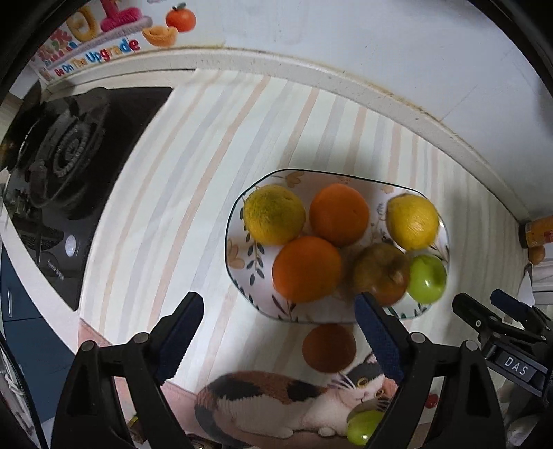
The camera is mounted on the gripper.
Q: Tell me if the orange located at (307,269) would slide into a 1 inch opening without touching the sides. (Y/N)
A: N
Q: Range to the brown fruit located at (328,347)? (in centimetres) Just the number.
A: 17.3
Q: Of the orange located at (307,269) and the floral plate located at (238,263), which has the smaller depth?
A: orange
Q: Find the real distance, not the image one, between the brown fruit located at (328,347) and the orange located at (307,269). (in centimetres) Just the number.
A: 8.0
